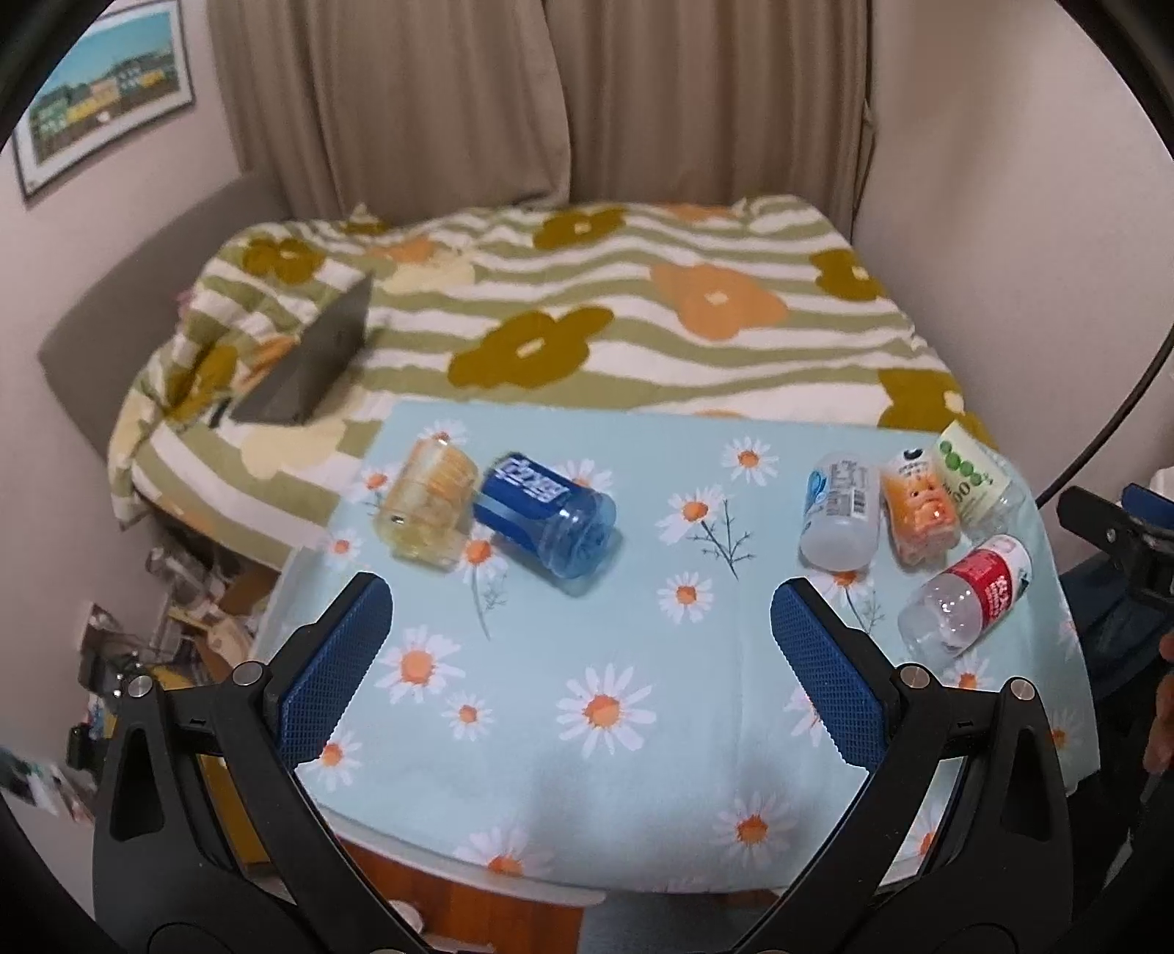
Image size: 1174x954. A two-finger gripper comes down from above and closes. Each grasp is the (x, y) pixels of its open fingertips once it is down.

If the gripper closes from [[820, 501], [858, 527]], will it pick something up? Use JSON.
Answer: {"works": false, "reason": "too_narrow"}

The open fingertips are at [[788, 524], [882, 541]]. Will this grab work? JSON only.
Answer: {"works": true}

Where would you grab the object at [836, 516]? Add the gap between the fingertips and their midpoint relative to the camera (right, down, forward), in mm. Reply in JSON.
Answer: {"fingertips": [[798, 487], [880, 542]], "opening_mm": 81, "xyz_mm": [195, 50, 304]}

